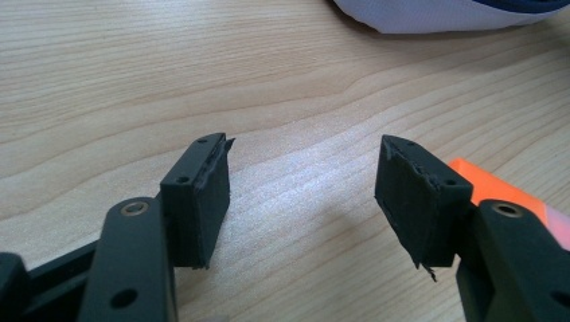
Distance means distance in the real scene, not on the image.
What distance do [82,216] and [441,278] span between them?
0.128 metres

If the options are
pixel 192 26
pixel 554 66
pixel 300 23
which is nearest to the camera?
pixel 192 26

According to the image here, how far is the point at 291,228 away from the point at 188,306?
0.136ft

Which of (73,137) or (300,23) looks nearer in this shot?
(73,137)

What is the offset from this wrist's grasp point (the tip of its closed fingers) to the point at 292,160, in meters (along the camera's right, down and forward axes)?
(-0.002, 0.004, 0.013)

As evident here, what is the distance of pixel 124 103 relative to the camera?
4.53 inches

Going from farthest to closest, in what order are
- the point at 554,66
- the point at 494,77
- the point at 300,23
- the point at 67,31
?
the point at 554,66 > the point at 494,77 > the point at 300,23 > the point at 67,31

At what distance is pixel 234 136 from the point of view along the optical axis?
0.120 meters

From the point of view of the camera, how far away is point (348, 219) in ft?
0.375

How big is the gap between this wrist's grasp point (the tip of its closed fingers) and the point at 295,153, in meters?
0.015

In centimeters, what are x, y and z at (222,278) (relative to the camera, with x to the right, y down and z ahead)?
(-2.0, 3.7, 9.3)

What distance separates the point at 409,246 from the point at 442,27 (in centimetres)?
15.1

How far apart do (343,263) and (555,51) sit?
26.3 centimetres

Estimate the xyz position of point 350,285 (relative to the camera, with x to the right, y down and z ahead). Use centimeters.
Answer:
(2.3, 4.3, 10.2)

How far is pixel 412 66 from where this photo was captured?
0.570 ft

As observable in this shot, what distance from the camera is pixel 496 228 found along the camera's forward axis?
0.201 feet

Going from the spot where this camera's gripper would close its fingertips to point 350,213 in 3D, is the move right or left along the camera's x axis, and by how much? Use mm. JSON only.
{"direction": "right", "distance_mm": 21}

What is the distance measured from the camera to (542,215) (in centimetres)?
11.8

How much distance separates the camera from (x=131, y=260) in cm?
5.3

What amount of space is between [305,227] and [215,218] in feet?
0.128

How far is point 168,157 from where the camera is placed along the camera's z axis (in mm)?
109

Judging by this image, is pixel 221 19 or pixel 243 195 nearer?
pixel 243 195

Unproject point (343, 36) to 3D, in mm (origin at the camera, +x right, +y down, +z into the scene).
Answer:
(34, -74, 172)

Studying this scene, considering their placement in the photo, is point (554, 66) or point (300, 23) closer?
point (300, 23)

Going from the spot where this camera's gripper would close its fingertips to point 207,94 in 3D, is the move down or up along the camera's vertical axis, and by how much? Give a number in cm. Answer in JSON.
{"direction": "up", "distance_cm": 2.4}

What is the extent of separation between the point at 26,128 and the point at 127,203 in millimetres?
66

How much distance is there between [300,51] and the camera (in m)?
0.156
